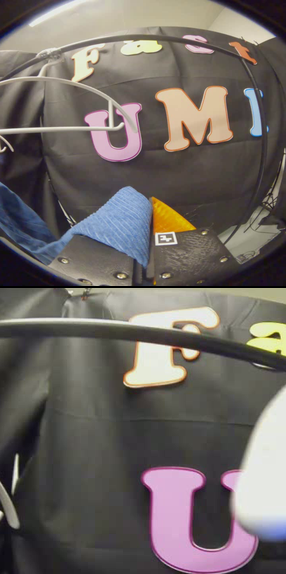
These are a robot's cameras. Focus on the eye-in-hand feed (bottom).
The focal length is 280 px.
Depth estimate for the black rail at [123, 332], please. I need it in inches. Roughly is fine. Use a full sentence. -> The distance from the camera to the black rail at [123, 332] is 8 inches.
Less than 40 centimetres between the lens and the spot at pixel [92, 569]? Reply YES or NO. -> NO
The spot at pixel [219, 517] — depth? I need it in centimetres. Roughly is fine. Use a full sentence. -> From the viewpoint of this photo, the spot at pixel [219, 517] is 57 centimetres away.
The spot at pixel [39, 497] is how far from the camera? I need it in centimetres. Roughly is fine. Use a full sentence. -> The camera sees the spot at pixel [39, 497] at a depth of 61 centimetres.
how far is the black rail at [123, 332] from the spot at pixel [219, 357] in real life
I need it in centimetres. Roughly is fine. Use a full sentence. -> From the spot at pixel [219, 357] to the black rail at [123, 332] it is 57 centimetres.
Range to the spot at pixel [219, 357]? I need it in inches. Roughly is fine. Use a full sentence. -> From the viewpoint of this photo, the spot at pixel [219, 357] is 28 inches away.
